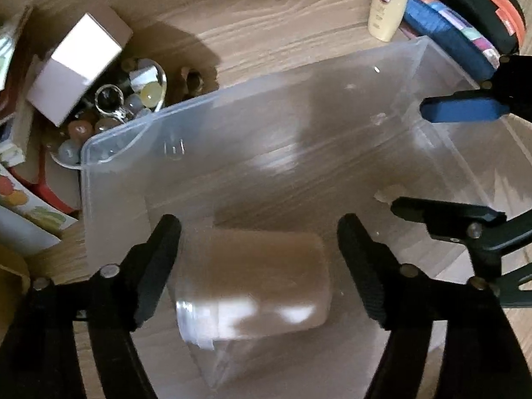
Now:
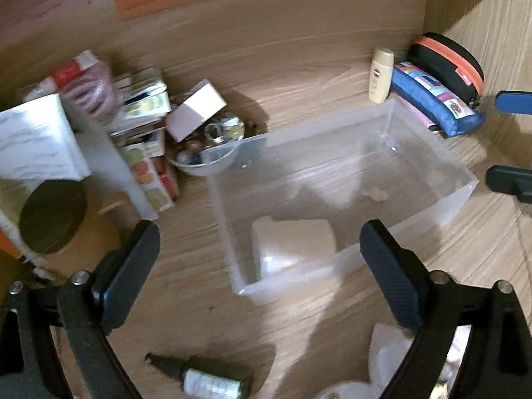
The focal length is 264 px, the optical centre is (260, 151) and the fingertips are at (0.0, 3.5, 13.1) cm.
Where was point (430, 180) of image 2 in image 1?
[470, 164]
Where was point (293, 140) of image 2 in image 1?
[257, 98]
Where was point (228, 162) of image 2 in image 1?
[140, 151]
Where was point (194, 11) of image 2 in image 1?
out of view
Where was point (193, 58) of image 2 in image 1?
out of view
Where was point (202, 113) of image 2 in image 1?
[84, 71]
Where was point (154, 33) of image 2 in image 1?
out of view
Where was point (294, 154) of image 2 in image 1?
[260, 121]
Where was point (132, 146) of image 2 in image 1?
out of view
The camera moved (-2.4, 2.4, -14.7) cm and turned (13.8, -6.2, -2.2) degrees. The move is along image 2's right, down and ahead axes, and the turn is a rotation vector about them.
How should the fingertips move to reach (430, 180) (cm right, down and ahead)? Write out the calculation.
Same point in image 1: (470, 164)
Lens distortion: too large to triangulate
Depth by eye ≈ 27.9 cm
Right of the camera ≈ 21.2 cm
Down from the camera ≈ 3.7 cm
From the fingertips = (right, down, depth) - fingertips = (21.2, 3.7, 27.9) - (0.0, 3.5, 13.1) = (21.2, 0.2, 14.8) cm
If I closed now, would that point be between the fingertips? no
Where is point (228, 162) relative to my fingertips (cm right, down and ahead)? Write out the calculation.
Same point in image 1: (140, 151)
Lens distortion: too large to triangulate
Depth by eye ≈ 30.1 cm
Right of the camera = (x - centre x) × depth / focal length = (228 - 260) × 30.1 / 264 = -3.6 cm
Down from the camera = (y - centre y) × depth / focal length = (162 - 151) × 30.1 / 264 = 1.3 cm
From the fingertips = (right, down, depth) - fingertips = (-3.6, 1.3, 30.1) - (0.0, 3.5, 13.1) = (-3.6, -2.2, 17.0) cm
If I closed now, would that point be between the fingertips? no
